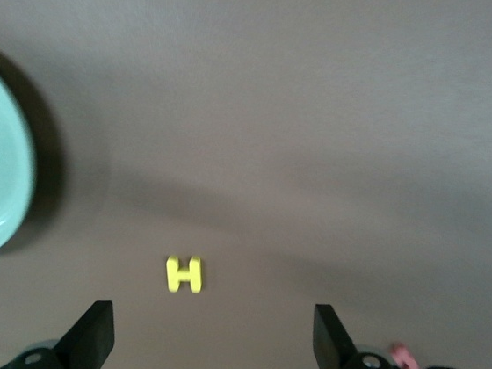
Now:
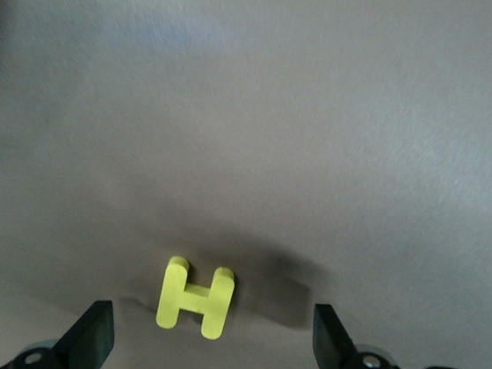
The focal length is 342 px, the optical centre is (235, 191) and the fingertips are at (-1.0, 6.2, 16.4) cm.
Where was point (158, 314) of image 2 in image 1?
[169, 285]
